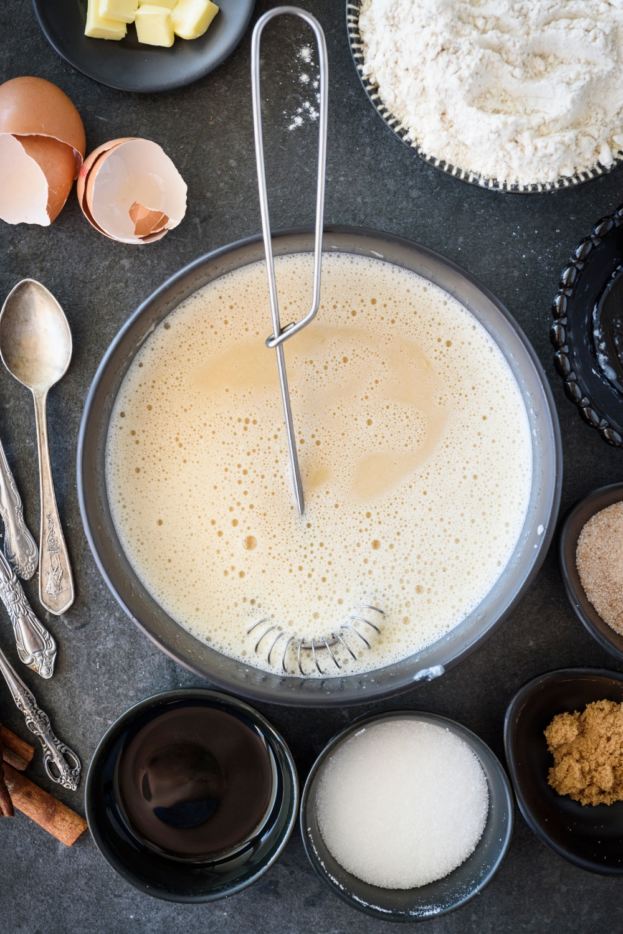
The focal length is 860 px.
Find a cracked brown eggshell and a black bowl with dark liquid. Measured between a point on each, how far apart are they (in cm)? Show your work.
Cracked brown eggshell: at (132, 190), depth ≈ 35.7 cm
Black bowl with dark liquid: at (192, 795), depth ≈ 36.8 cm
Gap across the image ≈ 25.5 cm
Depth gap = 36.8 - 35.7 = 1.1 cm
Distance = √(gap across the image² + depth gap²) = √(25.5² + 1.1²) = 25.5 cm
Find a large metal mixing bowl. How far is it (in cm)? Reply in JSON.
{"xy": [346, 683], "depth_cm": 34.7}
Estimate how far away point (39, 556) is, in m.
0.37
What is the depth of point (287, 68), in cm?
36.6
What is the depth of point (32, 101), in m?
0.34
